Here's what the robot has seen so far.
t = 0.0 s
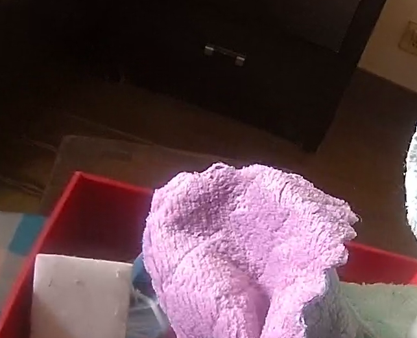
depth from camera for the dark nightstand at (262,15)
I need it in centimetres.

96.4 cm

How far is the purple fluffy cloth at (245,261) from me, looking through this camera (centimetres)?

15.5 cm

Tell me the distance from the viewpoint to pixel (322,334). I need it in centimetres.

13.4 cm

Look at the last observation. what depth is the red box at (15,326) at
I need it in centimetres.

24.5 cm

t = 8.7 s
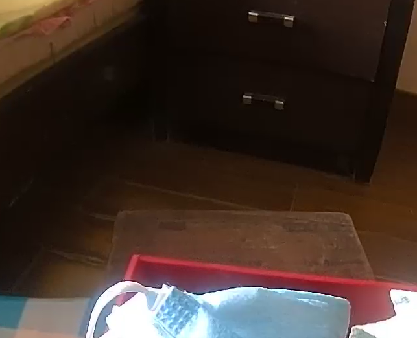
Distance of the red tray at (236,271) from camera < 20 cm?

No

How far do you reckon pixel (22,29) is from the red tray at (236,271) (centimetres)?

47.4 cm

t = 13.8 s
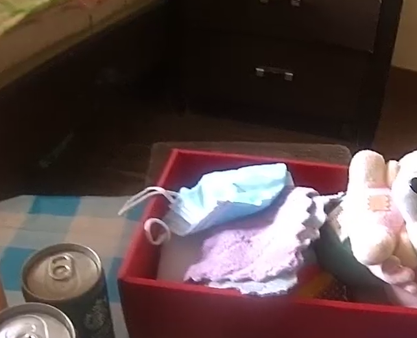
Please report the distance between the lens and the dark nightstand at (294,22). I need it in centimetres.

107.6 cm

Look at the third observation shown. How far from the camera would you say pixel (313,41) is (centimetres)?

108.8 cm

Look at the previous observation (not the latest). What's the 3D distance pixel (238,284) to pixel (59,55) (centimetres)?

55.2 cm

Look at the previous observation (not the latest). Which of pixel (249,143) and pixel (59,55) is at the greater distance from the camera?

Pixel (249,143)

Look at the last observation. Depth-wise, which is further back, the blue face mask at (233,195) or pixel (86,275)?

The blue face mask at (233,195)

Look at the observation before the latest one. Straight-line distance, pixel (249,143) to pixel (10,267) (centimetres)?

58.9 cm

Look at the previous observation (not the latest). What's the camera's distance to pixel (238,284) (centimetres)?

34.7 cm

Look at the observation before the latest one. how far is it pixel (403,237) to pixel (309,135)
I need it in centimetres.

30.3 cm

